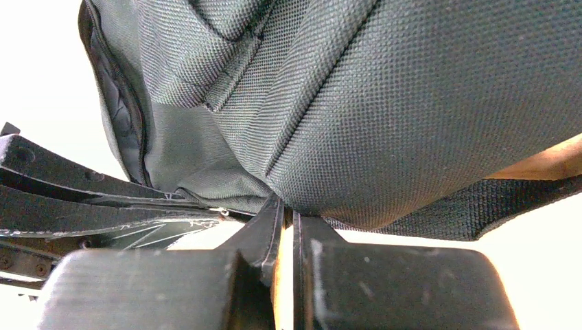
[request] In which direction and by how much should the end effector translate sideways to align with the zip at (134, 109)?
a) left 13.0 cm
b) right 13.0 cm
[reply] a
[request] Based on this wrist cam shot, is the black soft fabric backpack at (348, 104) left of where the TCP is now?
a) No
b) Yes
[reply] a
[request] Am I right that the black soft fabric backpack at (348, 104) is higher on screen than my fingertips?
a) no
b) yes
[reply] b
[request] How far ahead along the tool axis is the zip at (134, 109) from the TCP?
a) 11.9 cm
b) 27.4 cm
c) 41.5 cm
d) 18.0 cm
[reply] a
